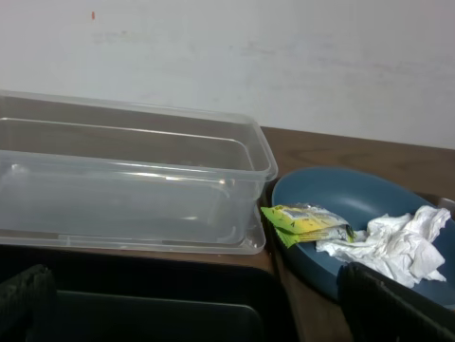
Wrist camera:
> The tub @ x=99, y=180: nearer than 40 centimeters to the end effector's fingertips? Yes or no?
yes
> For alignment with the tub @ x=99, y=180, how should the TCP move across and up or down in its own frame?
left 8.5 centimeters, down 5.6 centimeters
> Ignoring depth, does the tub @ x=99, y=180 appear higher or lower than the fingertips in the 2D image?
higher
